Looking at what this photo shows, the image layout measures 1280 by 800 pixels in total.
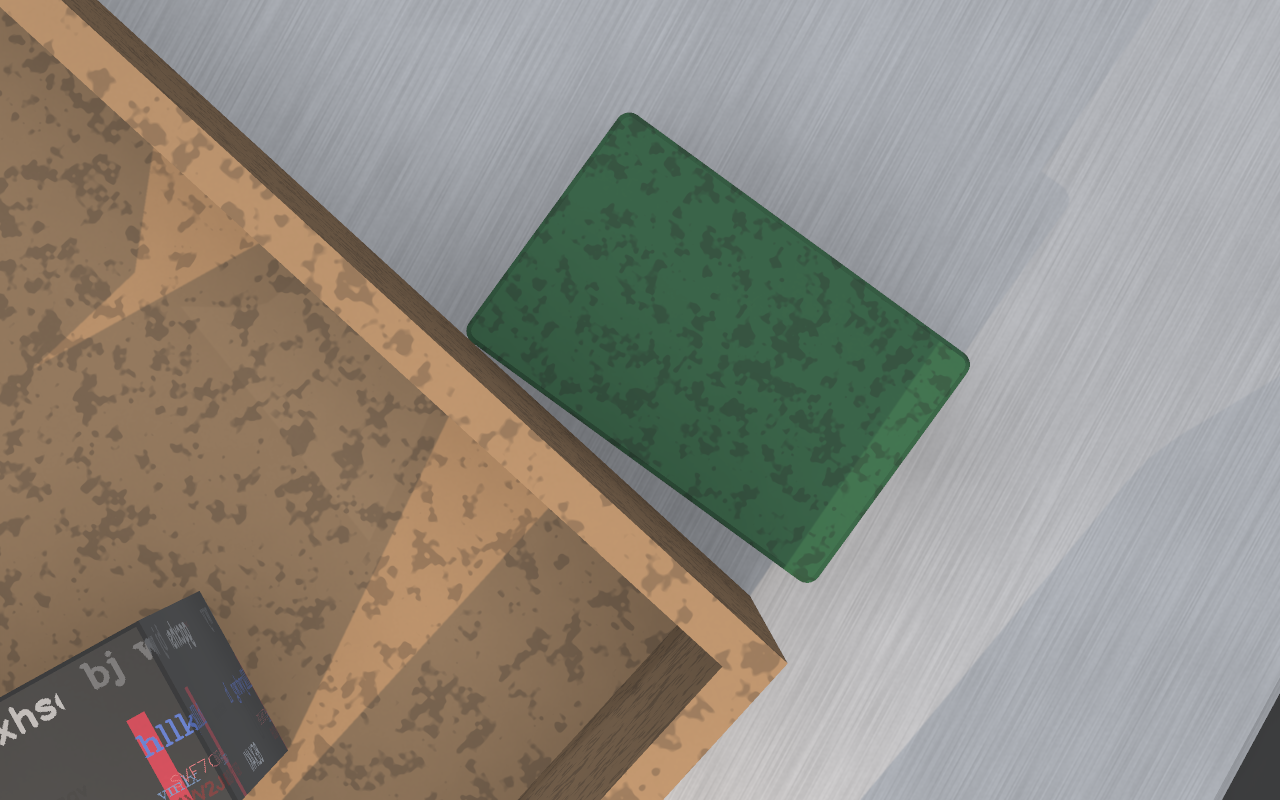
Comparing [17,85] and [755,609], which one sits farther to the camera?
[17,85]

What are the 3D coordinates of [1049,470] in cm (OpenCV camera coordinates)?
(8.5, 1.5, 70.9)

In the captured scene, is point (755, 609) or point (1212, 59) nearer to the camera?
point (755, 609)

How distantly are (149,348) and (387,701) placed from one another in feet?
0.290

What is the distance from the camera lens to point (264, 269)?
0.705 meters

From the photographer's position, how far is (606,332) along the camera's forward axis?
67.1cm

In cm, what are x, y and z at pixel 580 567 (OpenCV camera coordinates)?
(-1.2, 3.5, 70.6)

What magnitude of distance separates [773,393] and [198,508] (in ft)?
0.411

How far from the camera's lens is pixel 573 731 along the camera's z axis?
0.706m

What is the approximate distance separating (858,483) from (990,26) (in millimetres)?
106

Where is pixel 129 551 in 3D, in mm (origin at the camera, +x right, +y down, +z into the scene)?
(-106, 31, 706)

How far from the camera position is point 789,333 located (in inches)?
26.41

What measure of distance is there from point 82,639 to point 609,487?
15.9 centimetres

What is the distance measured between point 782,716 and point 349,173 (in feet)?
0.475

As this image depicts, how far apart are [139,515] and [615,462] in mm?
99

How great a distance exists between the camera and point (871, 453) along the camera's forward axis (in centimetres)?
67.1

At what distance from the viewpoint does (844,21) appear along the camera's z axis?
0.709 meters

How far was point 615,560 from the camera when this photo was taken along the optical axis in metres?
0.539

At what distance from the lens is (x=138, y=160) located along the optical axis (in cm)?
70.5

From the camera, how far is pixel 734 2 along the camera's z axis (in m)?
0.708
